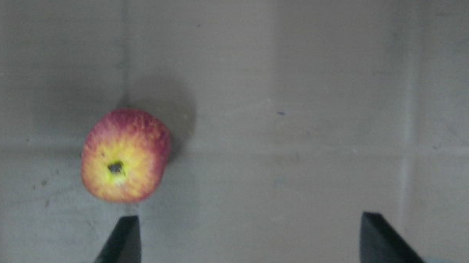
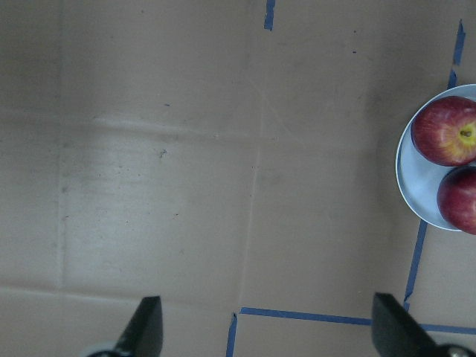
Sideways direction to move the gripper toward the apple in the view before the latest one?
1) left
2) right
1
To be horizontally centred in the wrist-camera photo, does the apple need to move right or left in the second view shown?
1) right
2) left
2
